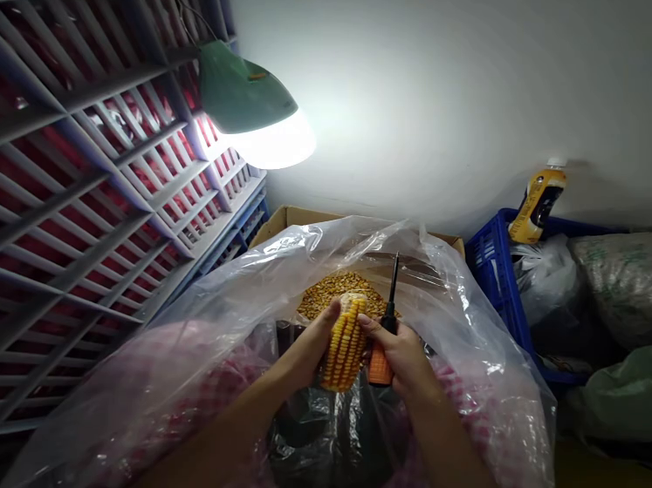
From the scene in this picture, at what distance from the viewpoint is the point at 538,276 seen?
0.45 m

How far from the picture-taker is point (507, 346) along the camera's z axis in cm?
26.9

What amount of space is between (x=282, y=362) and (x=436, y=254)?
303 millimetres

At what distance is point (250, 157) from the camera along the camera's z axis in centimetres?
39.4

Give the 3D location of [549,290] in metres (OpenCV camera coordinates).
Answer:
(0.417, 0.115, 0.433)

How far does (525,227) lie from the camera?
48.5 centimetres

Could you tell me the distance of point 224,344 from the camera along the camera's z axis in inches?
11.01

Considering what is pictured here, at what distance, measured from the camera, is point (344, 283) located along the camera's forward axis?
2.413 ft

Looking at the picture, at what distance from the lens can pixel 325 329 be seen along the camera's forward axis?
27.9cm

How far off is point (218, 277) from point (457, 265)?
314mm

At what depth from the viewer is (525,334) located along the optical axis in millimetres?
359

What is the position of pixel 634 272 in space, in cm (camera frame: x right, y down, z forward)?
(53.3, 6.5, 37.0)

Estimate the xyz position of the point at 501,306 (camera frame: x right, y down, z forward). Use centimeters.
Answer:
(31.6, 15.0, 43.8)

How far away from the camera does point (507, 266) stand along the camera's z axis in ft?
1.48
